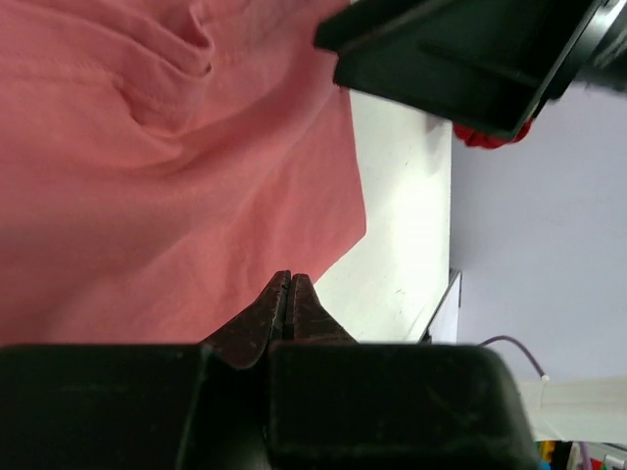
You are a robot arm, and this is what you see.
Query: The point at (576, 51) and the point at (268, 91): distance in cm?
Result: 14.5 centimetres
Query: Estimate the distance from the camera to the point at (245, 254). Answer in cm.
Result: 22.7 centimetres
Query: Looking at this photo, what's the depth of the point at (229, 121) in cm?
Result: 19.7 centimetres
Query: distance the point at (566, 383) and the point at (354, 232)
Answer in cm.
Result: 31.6 centimetres
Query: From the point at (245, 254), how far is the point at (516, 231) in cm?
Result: 60.7 centimetres
